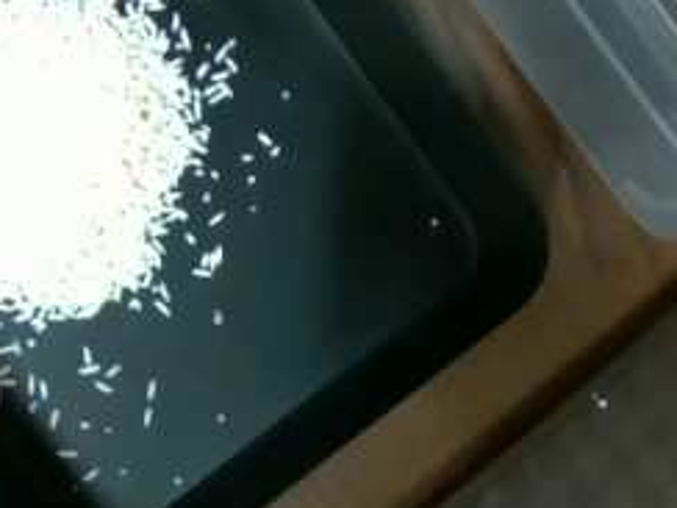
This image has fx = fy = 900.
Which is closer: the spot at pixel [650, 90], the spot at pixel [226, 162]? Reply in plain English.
That's the spot at pixel [650, 90].
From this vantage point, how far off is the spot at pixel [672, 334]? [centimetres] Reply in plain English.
Depth: 32.6 centimeters.
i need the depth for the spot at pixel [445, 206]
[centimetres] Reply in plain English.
Somewhere near 31.3 centimeters.
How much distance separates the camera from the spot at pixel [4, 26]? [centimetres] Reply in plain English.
Approximately 28.8 centimeters.
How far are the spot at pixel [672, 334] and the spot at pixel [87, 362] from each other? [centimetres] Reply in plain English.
20.5 centimeters or so.
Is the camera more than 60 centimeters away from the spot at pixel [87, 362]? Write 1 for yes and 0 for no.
0
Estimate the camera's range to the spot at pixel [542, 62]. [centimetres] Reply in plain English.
Close to 30.1 centimeters.
